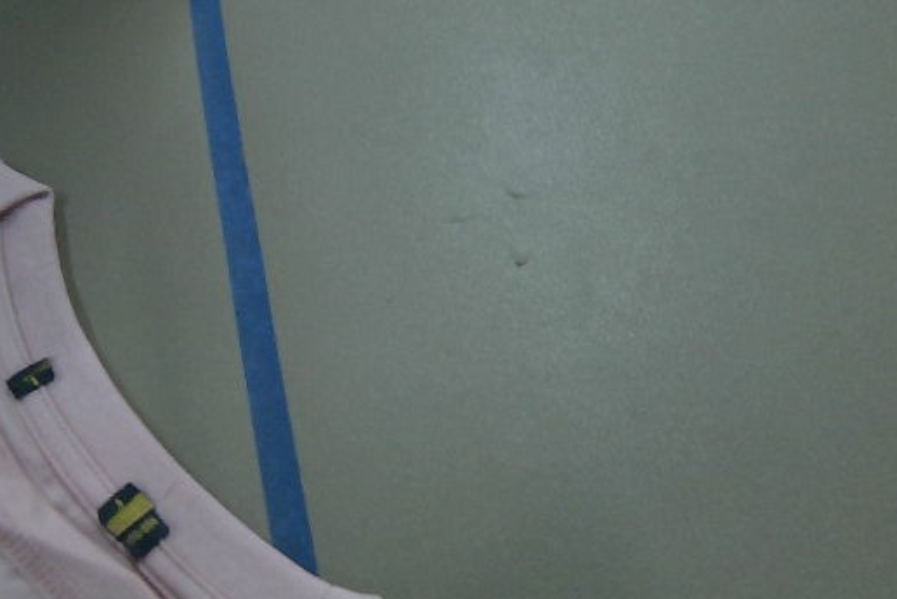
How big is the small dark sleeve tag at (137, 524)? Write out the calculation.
True size ≈ 1.6 cm
Edges: (113, 497), (155, 544)
Apparent size = sqrt((155 - 113)^2 + (544 - 497)^2) = 63 px
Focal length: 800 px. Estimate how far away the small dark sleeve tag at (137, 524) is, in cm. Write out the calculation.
Depth = focal length * true size / apparent size = 800 * 1.6 / 63 = 20.3 cm
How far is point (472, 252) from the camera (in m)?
0.222
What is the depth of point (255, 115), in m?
0.244
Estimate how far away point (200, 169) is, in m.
0.239
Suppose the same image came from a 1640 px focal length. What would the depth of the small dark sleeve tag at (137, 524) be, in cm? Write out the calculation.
Depth = focal length * true size / apparent size = 1640 * 1.6 / 63 = 41.7 cm
